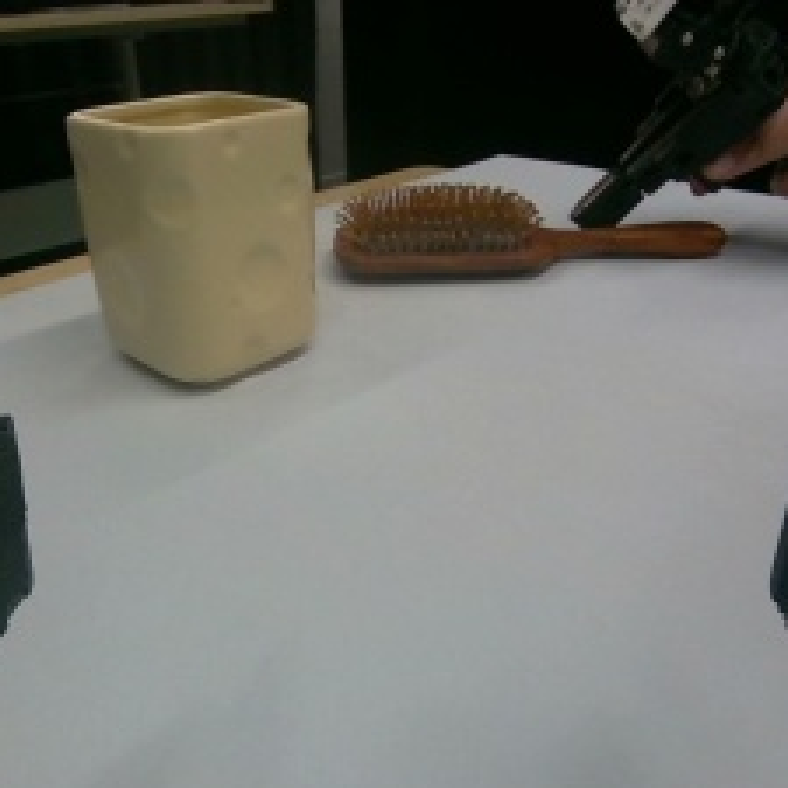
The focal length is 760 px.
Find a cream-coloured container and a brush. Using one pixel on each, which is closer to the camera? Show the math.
Cream-coloured container: pixel (190, 159), depth ~ 28.4 cm
Brush: pixel (425, 229), depth ~ 43.3 cm
Depths: 28.4 < 43.3
Closer to the camera: cream-coloured container
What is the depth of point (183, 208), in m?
0.292
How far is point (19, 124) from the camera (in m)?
1.705
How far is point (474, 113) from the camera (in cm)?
144.2
